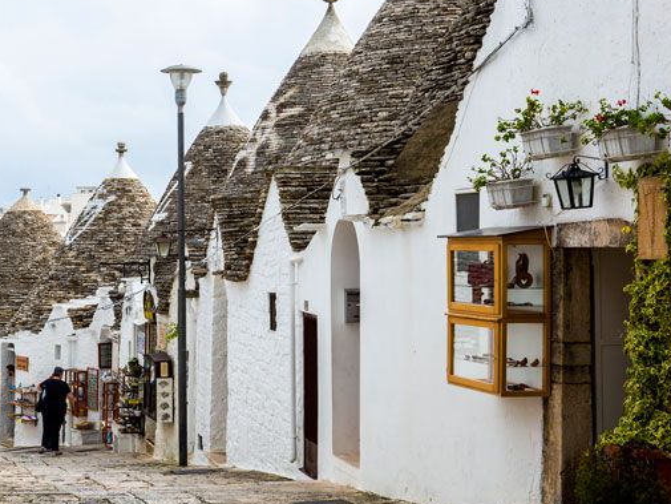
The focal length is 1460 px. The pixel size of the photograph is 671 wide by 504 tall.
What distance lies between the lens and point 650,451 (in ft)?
25.1

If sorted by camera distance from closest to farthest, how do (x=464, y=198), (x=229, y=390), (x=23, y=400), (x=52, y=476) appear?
(x=464, y=198), (x=52, y=476), (x=229, y=390), (x=23, y=400)

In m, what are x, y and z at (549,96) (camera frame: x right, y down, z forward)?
(1.37, -0.99, 9.50)

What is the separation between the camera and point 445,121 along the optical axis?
1609 cm

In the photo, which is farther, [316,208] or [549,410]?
[316,208]

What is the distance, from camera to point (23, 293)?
40.8 m

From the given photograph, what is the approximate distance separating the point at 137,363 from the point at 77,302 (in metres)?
7.30

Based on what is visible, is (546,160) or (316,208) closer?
(546,160)

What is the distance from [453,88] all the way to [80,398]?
2414cm

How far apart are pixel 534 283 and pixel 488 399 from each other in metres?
1.33

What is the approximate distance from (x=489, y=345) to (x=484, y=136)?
1.82 metres

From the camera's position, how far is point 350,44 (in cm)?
2484

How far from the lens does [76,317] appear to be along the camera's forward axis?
1406 inches

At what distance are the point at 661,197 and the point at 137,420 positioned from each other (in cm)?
2270

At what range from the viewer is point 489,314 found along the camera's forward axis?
9400mm

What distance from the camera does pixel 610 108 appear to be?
8.56m

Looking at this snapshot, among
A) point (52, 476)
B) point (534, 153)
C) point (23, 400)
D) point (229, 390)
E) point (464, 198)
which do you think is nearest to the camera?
point (534, 153)

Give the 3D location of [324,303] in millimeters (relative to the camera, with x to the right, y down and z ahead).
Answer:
(-113, 552, 15574)

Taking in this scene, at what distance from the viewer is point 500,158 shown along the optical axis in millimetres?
10336

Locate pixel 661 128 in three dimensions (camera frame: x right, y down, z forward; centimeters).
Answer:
(172, -65, 785)

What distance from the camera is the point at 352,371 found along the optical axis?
15.3 meters

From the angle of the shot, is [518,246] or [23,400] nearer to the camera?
[518,246]

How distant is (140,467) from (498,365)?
12.2m
